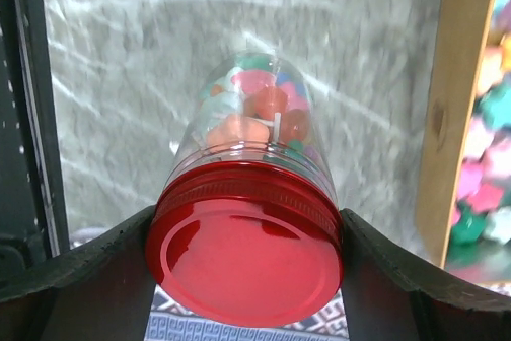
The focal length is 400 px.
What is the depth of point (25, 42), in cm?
21.5
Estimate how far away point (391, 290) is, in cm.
8.1
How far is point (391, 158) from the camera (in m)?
0.247
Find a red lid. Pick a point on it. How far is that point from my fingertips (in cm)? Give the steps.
Where the fingertips would meet: pixel (247, 217), depth ~ 14.9 cm
Red lid: pixel (244, 241), depth ~ 11.7 cm
Ahead = object depth - fingertip depth = 11.7 - 14.9 = -3.2 cm
Right of the fingertips ~ 0.0 cm
Down from the fingertips ~ 0.3 cm
Distance = sqrt(ahead**2 + right**2 + down**2) = sqrt((-3.2)**2 + 0.0**2 + 0.3**2) = 3.2 cm
